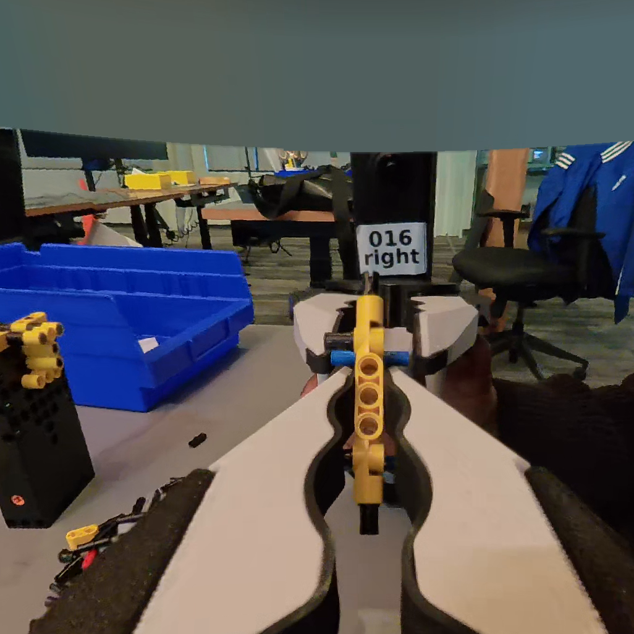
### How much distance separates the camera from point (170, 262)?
About 61.0 cm from the camera.

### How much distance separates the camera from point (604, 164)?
About 199.0 cm from the camera.

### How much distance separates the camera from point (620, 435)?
About 29.5 cm from the camera.

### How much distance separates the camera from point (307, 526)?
About 7.8 cm from the camera.

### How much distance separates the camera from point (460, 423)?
About 10.3 cm from the camera.

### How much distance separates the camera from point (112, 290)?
About 63.8 cm from the camera.

